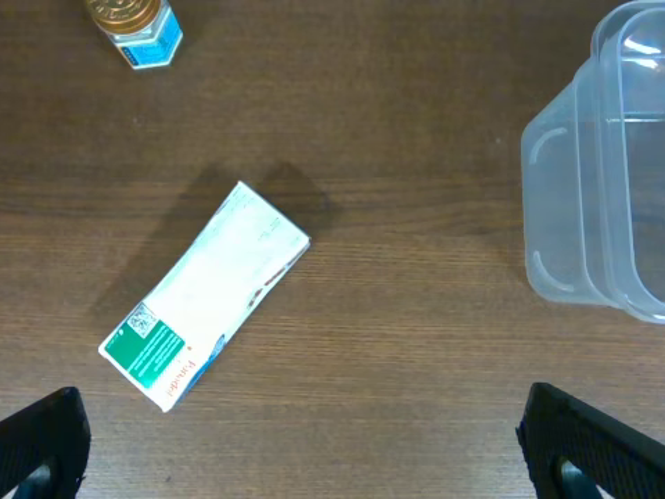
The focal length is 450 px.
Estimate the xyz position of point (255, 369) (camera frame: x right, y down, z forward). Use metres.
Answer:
(-0.045, 0.070, 0.261)

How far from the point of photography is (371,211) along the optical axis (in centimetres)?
27.7

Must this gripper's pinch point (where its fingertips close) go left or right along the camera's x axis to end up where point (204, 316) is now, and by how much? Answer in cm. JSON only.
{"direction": "left", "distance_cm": 6.1}

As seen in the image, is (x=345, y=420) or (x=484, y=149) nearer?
(x=345, y=420)

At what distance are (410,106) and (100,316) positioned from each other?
0.231 m

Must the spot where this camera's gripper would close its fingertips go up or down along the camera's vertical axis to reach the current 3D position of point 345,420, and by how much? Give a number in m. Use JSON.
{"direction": "down", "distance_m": 0.065}

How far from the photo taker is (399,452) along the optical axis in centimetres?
25.9

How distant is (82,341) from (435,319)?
21.1 cm

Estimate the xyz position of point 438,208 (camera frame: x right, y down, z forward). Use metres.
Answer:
(0.064, -0.025, 0.279)

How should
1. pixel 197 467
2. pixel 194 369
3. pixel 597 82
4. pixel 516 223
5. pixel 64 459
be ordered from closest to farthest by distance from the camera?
pixel 64 459 < pixel 597 82 < pixel 194 369 < pixel 197 467 < pixel 516 223

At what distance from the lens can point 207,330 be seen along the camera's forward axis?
0.755ft

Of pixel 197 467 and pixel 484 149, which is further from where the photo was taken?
pixel 484 149

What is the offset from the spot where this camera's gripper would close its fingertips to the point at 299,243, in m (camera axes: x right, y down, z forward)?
(-0.011, -0.037, 0.146)

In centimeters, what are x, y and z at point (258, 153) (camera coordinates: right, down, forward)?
(-4.7, -6.0, 27.9)

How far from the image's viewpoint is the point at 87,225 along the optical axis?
0.269 metres

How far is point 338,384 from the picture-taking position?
0.262 metres

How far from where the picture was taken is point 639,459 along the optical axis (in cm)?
6.6

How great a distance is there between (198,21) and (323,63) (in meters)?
0.087

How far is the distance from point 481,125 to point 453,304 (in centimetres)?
11.4

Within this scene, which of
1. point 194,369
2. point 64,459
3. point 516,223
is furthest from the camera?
point 516,223

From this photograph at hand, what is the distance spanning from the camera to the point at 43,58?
283mm

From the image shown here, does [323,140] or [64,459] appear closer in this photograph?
[64,459]

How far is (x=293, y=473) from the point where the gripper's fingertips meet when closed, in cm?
18.6

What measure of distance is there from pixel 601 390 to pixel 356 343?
0.145 m

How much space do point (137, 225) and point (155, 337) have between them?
79 mm

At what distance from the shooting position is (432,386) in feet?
0.867

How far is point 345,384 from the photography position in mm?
262
